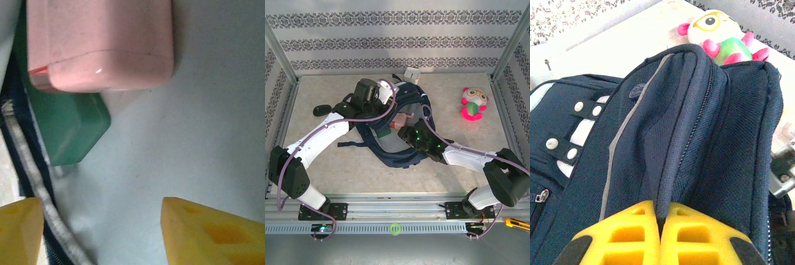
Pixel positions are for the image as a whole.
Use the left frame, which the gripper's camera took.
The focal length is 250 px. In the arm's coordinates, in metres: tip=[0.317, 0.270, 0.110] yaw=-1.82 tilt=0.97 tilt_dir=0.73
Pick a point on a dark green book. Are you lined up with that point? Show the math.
Dark green book: at (72, 126)
Going straight down, the gripper lands at: (187, 185)
Offset right in the picture: about -0.079 m
Offset up in the picture: about 0.030 m
Picture right, in the arm's axes = (cos(yaw), sin(yaw)) = (cos(-1.82), sin(-1.82)) = (-0.247, -0.969)
Picture up, in the arm's axes = (-sin(yaw), cos(yaw)) = (0.969, -0.247)
Move = offset right * picture right + offset up * picture up = -0.079 * (-0.247, -0.969) + 0.030 * (0.969, -0.247) = (0.049, 0.069) m
Target = tip + move = (0.317, 0.270) + (0.049, 0.069) = (0.366, 0.339) m
Distance to move = sqrt(0.049^2 + 0.069^2) = 0.085 m
Lined up (within 0.02 m)? 0.085 >= 0.02, so no
